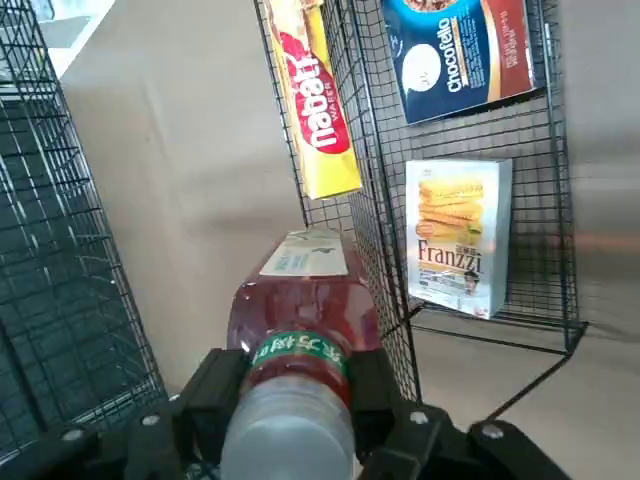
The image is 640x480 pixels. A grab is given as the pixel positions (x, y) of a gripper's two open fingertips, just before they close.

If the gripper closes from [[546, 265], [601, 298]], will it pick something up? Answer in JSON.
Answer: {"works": true}

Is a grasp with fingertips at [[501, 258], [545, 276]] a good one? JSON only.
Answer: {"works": false, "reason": "misses"}

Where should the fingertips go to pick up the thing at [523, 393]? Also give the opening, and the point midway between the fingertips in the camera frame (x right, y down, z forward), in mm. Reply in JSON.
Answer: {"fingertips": [[552, 267], [594, 286]], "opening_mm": 36, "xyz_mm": [226, 30, 347]}

